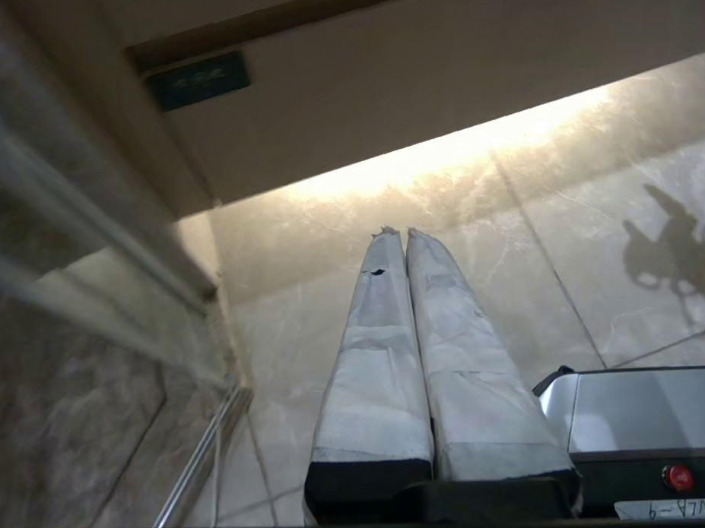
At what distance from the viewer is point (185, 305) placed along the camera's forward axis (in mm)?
708

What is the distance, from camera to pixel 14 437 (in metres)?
0.749

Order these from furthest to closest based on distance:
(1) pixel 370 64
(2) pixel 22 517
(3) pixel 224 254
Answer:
1. (3) pixel 224 254
2. (2) pixel 22 517
3. (1) pixel 370 64

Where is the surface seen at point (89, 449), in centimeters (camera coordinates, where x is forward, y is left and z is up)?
(74.0, 39.8, -28.0)

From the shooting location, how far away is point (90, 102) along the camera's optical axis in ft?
1.551

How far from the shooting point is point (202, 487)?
2.389ft

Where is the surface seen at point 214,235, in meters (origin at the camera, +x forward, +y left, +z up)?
(0.925, 0.260, 0.052)

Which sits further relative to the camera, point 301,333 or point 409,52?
point 301,333

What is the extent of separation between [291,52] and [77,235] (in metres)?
0.270

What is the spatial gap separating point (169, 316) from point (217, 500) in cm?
30.7

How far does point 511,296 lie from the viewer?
85.6cm

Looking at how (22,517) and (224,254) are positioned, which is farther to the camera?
(224,254)

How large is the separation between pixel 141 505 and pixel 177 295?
1.021 feet

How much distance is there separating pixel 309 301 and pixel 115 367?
33.1 centimetres

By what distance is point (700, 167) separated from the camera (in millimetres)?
939

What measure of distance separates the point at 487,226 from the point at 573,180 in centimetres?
19.7

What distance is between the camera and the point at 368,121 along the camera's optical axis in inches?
25.51

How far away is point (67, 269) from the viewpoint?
38.7 centimetres

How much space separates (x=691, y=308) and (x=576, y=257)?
0.208 meters

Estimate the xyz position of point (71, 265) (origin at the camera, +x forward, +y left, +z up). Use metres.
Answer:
(0.396, 0.226, -0.001)

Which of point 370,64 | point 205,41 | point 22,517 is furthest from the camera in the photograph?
point 22,517

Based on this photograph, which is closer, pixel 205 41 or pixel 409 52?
pixel 205 41

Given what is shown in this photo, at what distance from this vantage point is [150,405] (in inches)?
30.41
